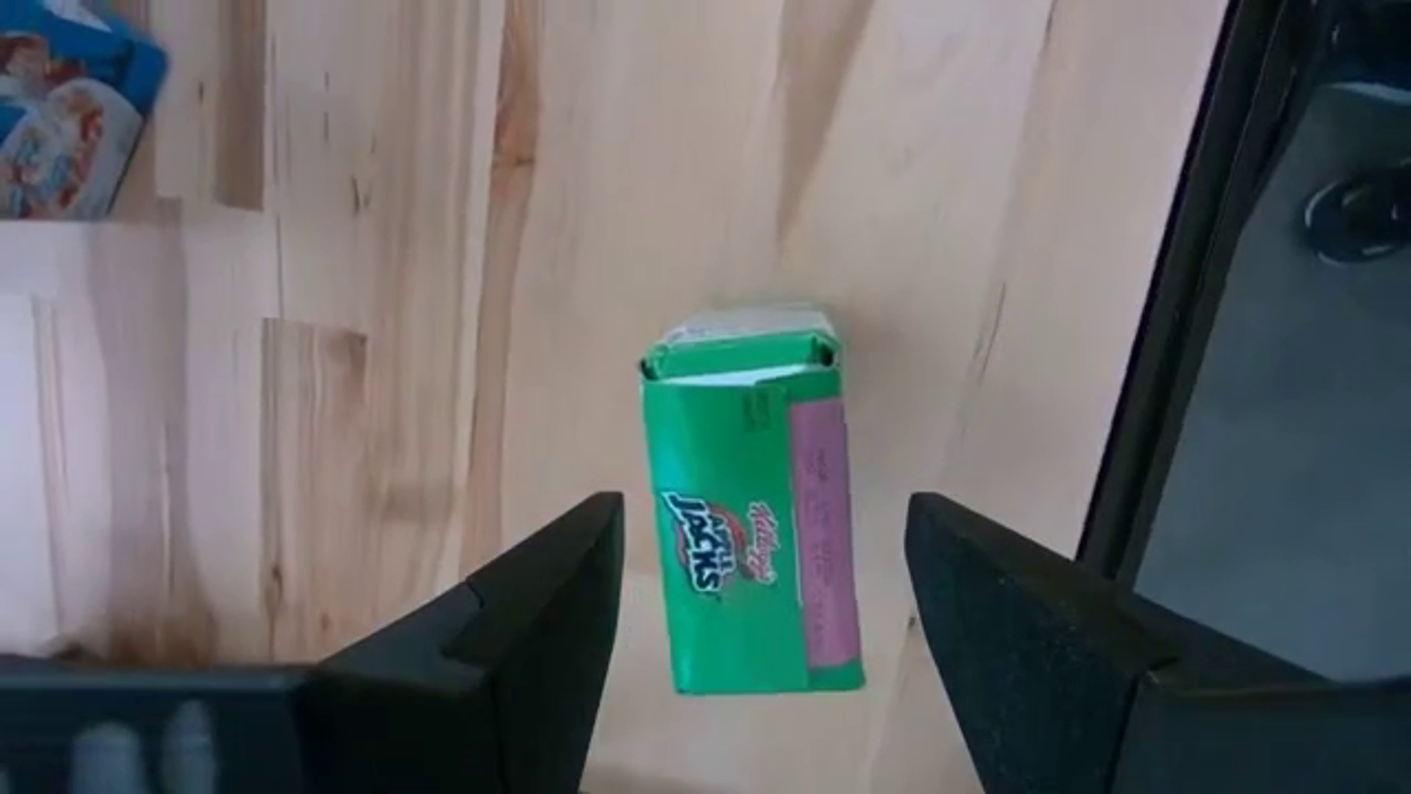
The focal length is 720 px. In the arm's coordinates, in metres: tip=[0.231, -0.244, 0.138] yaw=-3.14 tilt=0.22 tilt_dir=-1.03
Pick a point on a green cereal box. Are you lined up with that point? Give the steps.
Green cereal box: at (750, 519)
Going straight down, the gripper lands at: (779, 481)
Offset right in the image: about -0.006 m
Offset up in the image: about -0.008 m
Image right, in the arm's axes = (cos(yaw), sin(yaw)) = (cos(-3.14), sin(-3.14)) = (-1.000, -0.002)
Image up, in the arm's axes = (-sin(yaw), cos(yaw)) = (0.002, -1.000)
Move = offset right * image right + offset up * image up = -0.006 * (-1.000, -0.002) + (-0.008) * (0.002, -1.000) = (0.006, 0.008) m
Goal = tip + move = (0.231, -0.244) + (0.006, 0.008) = (0.237, -0.236) m
Length of the move = sqrt(0.006^2 + 0.008^2) = 0.010 m
Lined up (within 0.02 m)? 0.010 < 0.02, so yes
